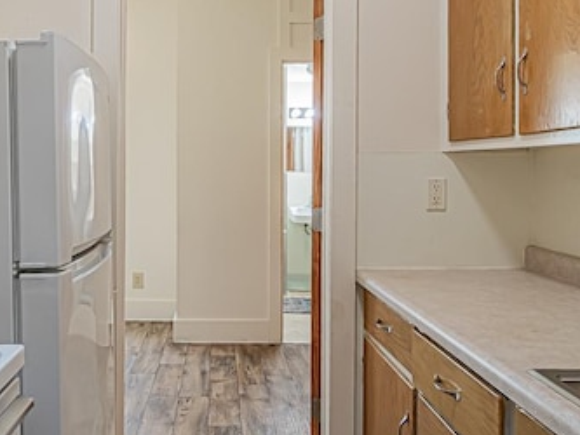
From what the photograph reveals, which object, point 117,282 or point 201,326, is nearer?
point 117,282

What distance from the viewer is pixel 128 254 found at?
5.03 meters

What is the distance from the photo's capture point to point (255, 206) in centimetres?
443

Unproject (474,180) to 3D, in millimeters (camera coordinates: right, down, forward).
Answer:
(639, -136, 2311)

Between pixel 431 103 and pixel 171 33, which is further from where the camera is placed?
pixel 171 33

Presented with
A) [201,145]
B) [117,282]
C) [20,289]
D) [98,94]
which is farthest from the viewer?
[201,145]

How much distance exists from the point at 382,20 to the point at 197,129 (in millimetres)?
2337

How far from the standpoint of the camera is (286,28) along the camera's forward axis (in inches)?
171

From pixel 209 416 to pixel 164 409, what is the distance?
0.83 ft

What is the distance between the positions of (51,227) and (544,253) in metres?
1.63

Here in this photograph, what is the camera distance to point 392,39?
87.8 inches

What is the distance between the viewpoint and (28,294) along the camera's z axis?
131cm

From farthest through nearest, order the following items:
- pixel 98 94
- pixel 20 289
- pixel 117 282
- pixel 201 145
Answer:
pixel 201 145
pixel 117 282
pixel 98 94
pixel 20 289

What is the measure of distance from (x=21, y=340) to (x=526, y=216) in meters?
1.74

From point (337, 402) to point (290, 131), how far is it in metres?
4.91

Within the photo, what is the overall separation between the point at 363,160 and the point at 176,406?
71.3 inches

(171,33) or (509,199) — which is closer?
(509,199)

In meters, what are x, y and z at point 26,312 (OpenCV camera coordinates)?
(-0.56, 0.20, 1.31)

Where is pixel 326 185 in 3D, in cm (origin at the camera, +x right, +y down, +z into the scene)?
(13, -12, 230)

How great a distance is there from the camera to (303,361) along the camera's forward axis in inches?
165

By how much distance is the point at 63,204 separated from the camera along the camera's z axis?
1.35 metres

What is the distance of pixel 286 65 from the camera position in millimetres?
4400

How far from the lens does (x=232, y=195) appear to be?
14.5ft
